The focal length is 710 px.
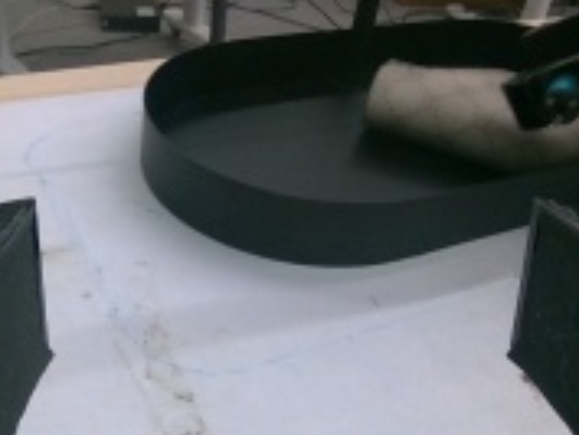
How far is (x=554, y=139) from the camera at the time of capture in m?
0.347

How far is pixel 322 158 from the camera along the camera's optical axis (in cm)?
35.1

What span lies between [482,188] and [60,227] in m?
0.169

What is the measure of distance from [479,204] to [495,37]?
19.6 cm

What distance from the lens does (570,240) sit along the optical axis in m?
0.100

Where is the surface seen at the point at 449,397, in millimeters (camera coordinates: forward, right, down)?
(233, 51, 58)

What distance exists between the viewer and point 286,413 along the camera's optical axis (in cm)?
21.7

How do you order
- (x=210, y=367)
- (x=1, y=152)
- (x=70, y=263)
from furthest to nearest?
(x=1, y=152) > (x=70, y=263) > (x=210, y=367)

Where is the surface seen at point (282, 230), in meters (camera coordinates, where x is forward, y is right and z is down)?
(0.271, -0.003, 0.005)

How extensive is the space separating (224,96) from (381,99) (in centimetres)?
8.2

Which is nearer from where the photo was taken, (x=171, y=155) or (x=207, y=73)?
(x=171, y=155)

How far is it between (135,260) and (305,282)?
65mm

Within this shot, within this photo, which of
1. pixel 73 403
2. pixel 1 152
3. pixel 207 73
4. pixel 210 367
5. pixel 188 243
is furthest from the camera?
pixel 207 73

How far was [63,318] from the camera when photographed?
23.6 cm

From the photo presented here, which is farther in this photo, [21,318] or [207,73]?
[207,73]

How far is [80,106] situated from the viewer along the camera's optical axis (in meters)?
0.362

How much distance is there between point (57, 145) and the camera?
32.7 cm

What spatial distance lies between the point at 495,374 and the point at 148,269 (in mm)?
128

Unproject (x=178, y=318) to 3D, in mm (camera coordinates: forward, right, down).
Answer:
(244, -39, 35)

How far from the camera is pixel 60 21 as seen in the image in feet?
6.988

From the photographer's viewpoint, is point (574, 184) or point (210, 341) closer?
point (210, 341)

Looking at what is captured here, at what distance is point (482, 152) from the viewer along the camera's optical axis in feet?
1.156

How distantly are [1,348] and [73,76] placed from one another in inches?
14.00
